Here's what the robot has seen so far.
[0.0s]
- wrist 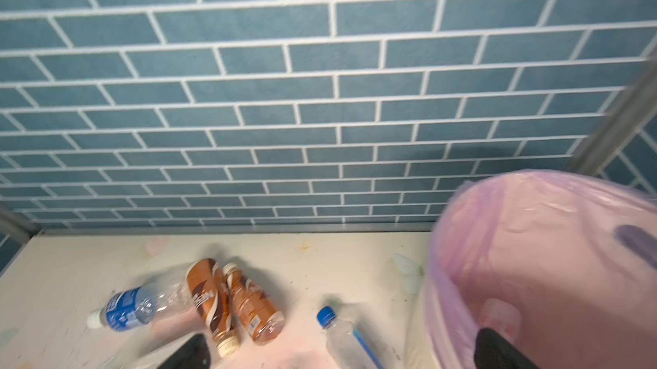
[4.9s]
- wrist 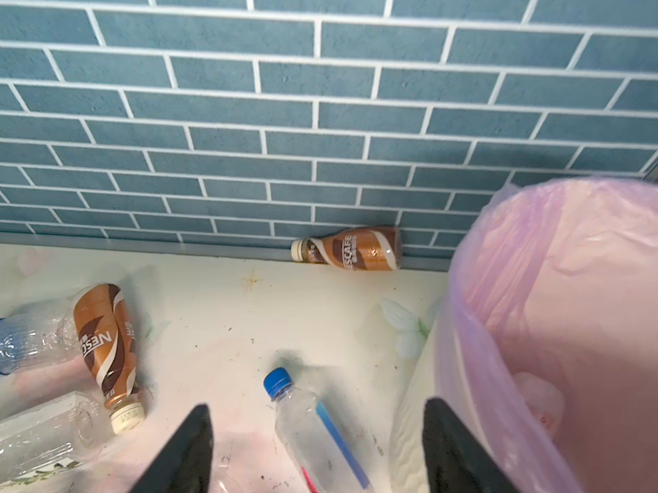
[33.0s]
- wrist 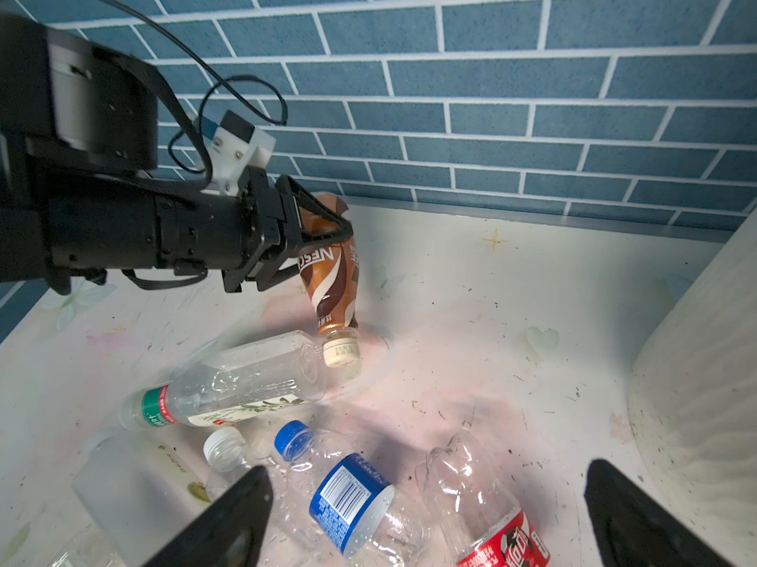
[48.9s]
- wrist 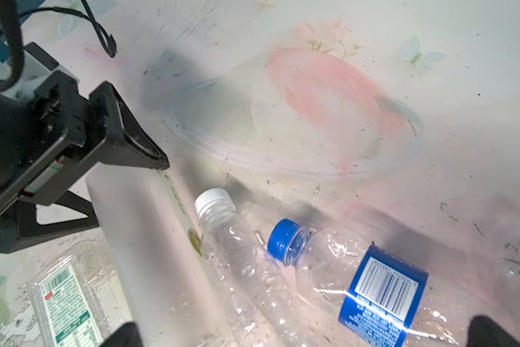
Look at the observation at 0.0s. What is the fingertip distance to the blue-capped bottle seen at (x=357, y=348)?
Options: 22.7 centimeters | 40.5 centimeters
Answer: 40.5 centimeters
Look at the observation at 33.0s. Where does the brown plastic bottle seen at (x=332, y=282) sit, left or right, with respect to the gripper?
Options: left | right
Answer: left
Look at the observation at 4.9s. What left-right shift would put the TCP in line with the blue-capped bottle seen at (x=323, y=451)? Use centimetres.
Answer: Right: 1.2 centimeters
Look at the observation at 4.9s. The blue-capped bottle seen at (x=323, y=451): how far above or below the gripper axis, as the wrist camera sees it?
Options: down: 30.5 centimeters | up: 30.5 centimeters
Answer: down: 30.5 centimeters
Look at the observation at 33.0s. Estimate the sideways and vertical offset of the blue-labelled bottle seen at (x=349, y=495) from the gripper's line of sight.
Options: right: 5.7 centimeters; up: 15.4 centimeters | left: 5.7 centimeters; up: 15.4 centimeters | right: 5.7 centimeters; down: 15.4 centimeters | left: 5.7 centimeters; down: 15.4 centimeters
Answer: left: 5.7 centimeters; down: 15.4 centimeters
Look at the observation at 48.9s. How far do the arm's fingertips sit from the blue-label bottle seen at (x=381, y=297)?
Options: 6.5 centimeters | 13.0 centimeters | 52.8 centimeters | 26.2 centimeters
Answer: 13.0 centimeters
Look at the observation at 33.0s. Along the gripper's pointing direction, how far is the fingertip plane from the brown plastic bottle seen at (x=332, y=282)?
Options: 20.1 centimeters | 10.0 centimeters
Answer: 20.1 centimeters
